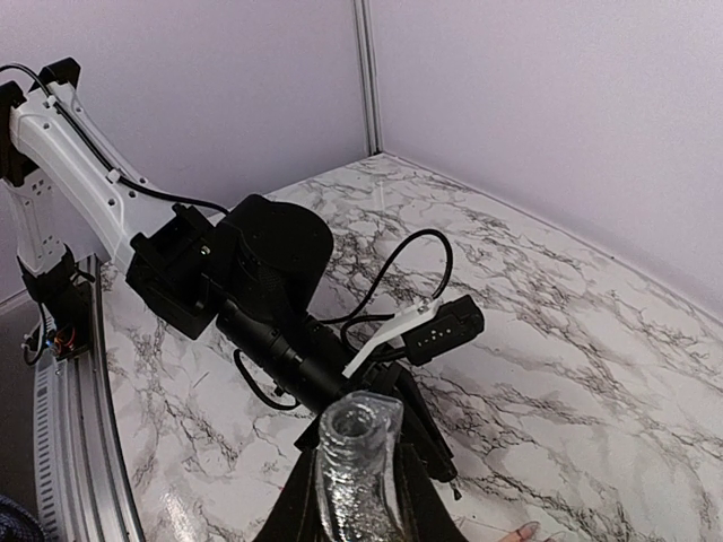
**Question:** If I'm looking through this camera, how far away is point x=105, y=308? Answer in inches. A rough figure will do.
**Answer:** 22 inches.

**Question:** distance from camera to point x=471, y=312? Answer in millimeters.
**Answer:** 235 millimeters.

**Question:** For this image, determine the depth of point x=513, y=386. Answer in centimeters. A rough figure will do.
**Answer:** 38 centimeters.

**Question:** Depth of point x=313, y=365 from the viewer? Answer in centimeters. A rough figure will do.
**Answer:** 26 centimeters.

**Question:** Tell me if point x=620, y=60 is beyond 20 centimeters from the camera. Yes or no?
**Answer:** Yes.

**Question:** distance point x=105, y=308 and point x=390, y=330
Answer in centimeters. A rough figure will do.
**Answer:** 53 centimeters.

